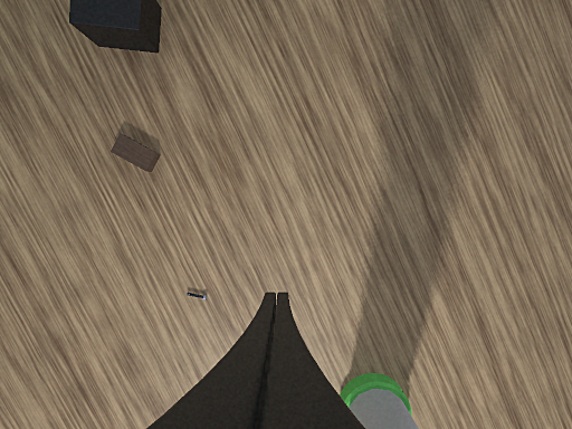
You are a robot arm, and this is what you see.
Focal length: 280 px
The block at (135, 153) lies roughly 27 centimetres from the fingertips.
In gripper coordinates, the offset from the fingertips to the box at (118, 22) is 17 centimetres left, 23 centimetres up and 15 centimetres forward.
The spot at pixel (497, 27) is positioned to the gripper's right.
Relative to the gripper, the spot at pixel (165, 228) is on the left.
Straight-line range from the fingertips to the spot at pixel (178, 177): 25 centimetres.
